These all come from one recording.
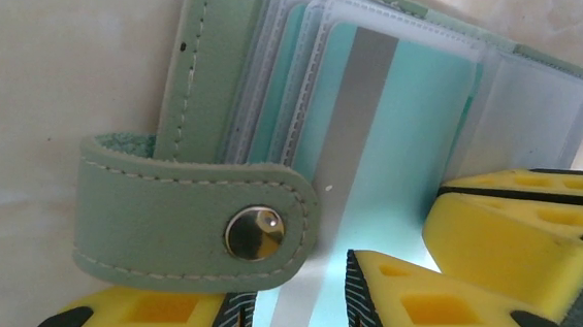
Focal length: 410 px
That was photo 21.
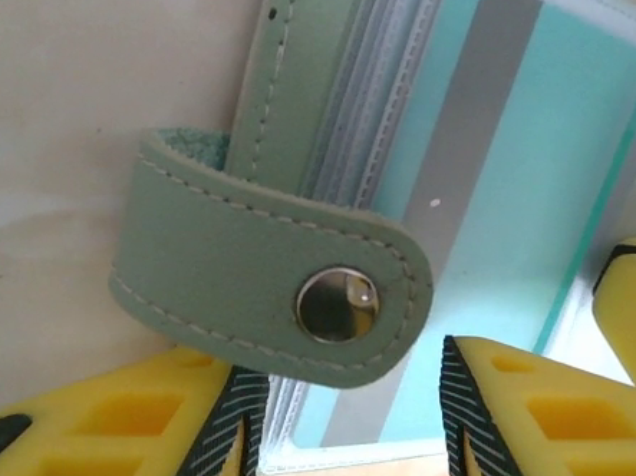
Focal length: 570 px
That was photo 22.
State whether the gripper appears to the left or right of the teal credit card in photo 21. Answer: left
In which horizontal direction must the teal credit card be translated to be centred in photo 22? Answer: left
